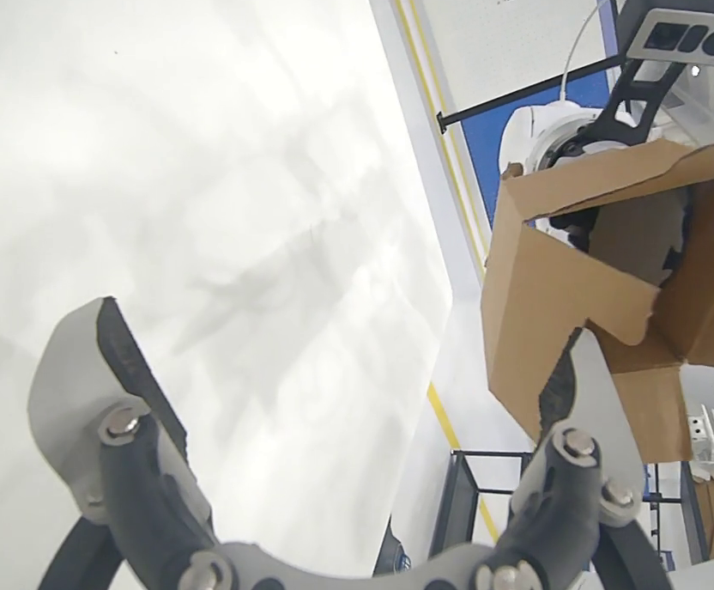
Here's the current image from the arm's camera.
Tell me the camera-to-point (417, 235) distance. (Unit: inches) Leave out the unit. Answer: 24.4
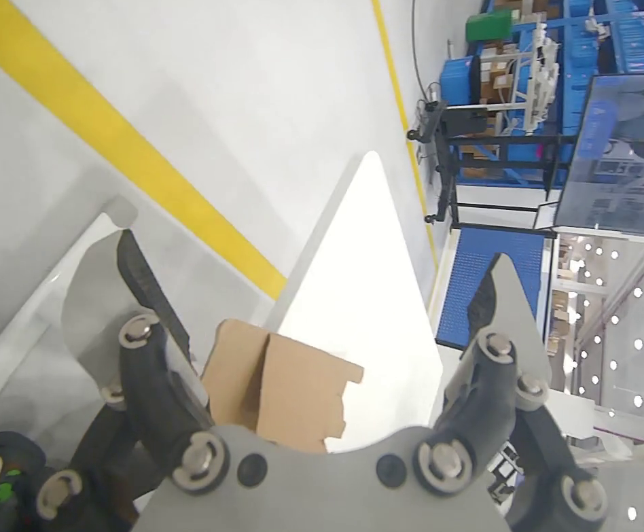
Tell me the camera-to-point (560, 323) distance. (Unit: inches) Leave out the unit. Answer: 208.7
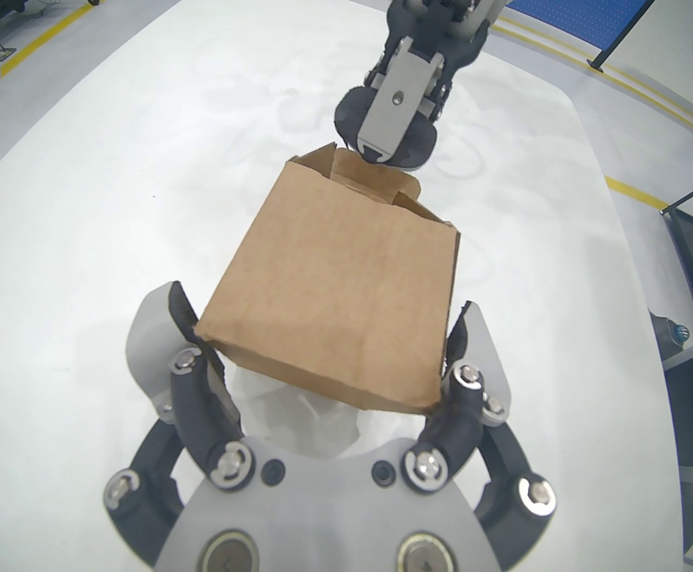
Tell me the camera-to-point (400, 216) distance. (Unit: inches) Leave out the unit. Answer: 4.2
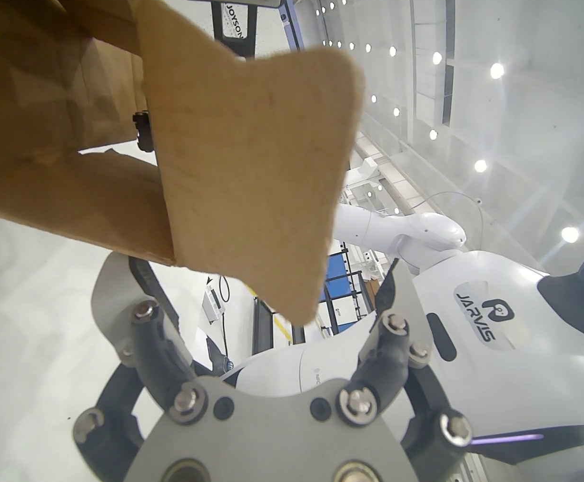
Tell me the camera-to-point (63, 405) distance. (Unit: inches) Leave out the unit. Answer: 7.0
